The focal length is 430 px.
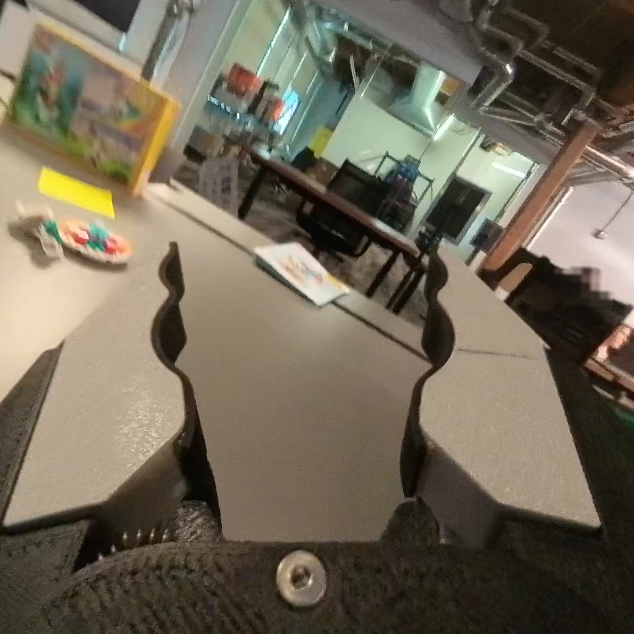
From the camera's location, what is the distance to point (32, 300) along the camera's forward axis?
0.275 meters

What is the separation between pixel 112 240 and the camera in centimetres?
38.3

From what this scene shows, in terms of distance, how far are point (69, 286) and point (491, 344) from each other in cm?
31.5

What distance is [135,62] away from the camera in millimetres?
4395

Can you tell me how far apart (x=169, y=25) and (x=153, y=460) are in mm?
1016

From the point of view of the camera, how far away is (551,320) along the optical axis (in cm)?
205.2

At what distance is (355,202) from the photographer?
3.424m

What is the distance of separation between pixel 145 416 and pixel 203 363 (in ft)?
0.830

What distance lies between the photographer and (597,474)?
0.226ft

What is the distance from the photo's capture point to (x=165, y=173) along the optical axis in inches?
28.77

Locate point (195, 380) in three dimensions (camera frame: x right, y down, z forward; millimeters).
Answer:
(-86, 41, 300)

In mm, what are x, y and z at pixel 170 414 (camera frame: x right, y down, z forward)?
(-26, 16, 76)

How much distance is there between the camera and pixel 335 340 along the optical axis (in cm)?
52.3

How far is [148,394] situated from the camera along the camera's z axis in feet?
0.262

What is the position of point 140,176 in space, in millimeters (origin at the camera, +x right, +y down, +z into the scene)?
(-248, -199, 571)
